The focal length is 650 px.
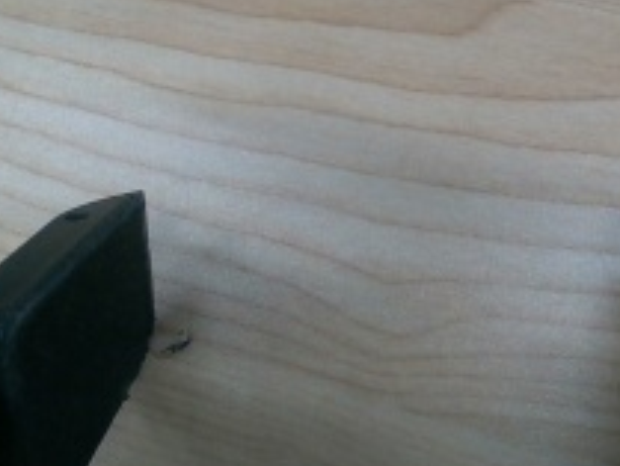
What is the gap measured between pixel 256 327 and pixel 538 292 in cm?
4.5

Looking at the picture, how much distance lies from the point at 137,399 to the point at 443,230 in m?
0.055

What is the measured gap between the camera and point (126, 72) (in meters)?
0.126

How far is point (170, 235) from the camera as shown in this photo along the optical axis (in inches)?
4.36

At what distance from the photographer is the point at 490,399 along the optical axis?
0.096m

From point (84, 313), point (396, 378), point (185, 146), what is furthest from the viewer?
point (185, 146)

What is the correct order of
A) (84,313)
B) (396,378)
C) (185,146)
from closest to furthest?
(84,313)
(396,378)
(185,146)

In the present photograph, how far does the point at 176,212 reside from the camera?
0.370 ft

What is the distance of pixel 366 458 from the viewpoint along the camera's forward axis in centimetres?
9.4

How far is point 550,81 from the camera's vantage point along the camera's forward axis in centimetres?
12.0

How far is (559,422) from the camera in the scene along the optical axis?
9.4 cm

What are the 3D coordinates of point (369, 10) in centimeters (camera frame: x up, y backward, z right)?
(4.6, -13.0, 1.2)

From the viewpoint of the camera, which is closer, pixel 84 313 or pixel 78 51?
pixel 84 313

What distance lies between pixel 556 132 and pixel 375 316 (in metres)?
0.048

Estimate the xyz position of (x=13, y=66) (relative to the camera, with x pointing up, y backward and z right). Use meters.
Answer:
(0.033, -0.128, -0.058)

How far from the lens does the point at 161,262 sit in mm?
109

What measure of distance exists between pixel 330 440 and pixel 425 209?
4.1cm

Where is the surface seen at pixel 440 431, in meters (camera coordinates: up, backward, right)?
(-0.029, -0.094, 0.019)

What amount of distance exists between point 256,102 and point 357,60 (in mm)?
21

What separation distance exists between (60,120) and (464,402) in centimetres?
8.7

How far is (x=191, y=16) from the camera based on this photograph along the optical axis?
13.1cm

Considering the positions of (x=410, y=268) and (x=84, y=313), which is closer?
(x=84, y=313)

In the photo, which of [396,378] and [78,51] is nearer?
[396,378]
